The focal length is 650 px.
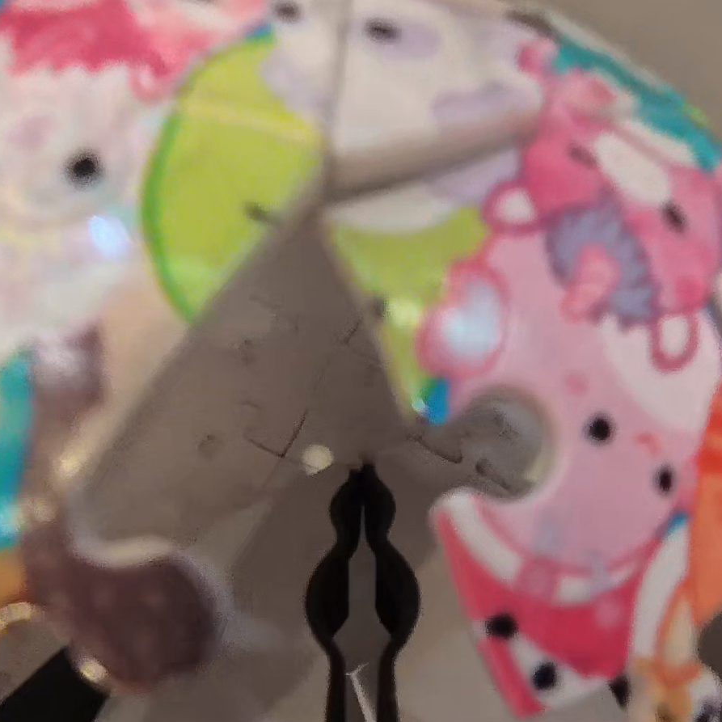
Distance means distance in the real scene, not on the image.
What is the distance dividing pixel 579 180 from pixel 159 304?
25mm

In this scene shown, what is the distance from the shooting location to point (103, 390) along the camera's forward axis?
0.033m

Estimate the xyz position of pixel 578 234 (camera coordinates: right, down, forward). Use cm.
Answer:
(1.2, -0.6, 3.9)

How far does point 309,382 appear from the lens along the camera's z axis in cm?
14.2

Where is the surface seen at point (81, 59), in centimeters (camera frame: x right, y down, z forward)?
(-1.5, -1.6, 4.2)

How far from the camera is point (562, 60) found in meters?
0.047

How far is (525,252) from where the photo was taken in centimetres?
3.8

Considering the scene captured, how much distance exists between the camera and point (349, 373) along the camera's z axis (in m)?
0.140

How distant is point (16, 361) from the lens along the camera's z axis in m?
0.033

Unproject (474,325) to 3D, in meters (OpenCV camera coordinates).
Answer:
(0.006, -0.001, 0.036)

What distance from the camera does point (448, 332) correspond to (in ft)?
0.116

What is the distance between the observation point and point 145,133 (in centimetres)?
3.9

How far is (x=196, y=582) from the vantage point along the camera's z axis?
41 mm
